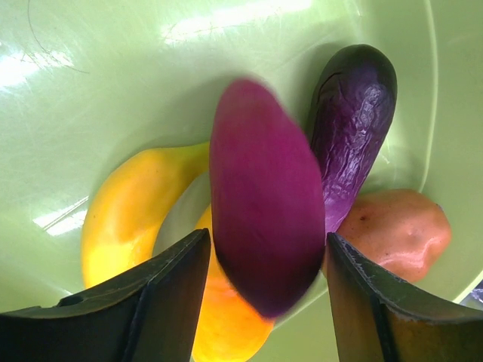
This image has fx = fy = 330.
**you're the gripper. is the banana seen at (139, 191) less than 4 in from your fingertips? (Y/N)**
Y

